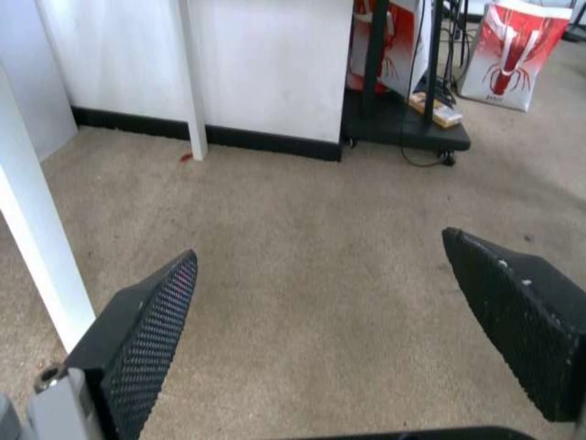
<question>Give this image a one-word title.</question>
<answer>Floor</answer>
<question>which one is more distant the point at <159, 91> or the point at <314, 43></question>
<answer>point at <159, 91></answer>
<question>Nearer to camera: the point at <390, 319>, or the black cart at <403, 123>?</question>
<answer>point at <390, 319></answer>
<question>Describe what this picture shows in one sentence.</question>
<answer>A gripper with two black textured fingers is over a speckled beige-brown floor, with white panels, a black wheeled stand and red and white bags in the background.</answer>
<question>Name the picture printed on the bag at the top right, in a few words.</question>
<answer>a red crayfish or lobster</answer>
